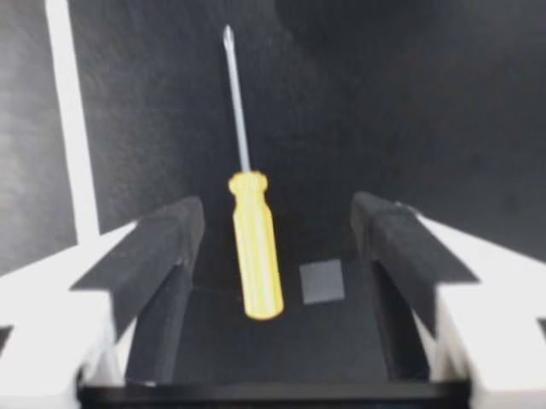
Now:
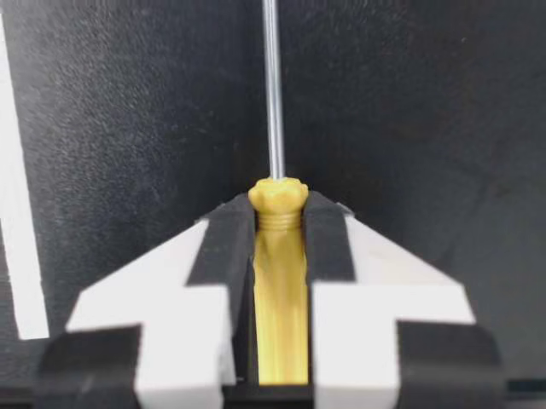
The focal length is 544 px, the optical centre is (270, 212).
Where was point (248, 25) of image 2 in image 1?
[224, 84]
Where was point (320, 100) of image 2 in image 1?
[272, 126]
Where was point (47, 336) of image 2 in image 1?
hidden
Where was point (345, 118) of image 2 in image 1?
[289, 136]
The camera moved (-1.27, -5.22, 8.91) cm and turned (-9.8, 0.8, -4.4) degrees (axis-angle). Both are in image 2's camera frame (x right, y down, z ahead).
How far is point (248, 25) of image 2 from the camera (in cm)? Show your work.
Match in image 1: (224, 84)
Lens distortion: small
Corrected for the turn = (224, 84) rotated by (9.8, -0.8, 4.4) degrees = (228, -23)
Disparity in y = -23 - 25 = -48 px
Pixels from centre = -23 - 212 = -235 px
Depth = (focal length · move down - pixels from centre · move ahead) / disparity = (544 · (-5.22) - (-235) · 8.91) / (-48) = (-2839.68 - (-2093.85)) / (-48) = -745.83 / (-48) = 15.5 cm
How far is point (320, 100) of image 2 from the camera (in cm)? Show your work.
Match in image 1: (272, 126)
Lens distortion: small
Corrected for the turn = (272, 126) rotated by (9.8, -0.8, 4.4) degrees = (275, 27)
Disparity in y = 27 - 100 = -73 px
Pixels from centre = 27 - 212 = -185 px
Depth = (focal length · move down - pixels from centre · move ahead) / disparity = (544 · (-5.22) - (-185) · 8.91) / (-73) = (-2839.68 - (-1648.35)) / (-73) = -1191.33 / (-73) = 16.3 cm
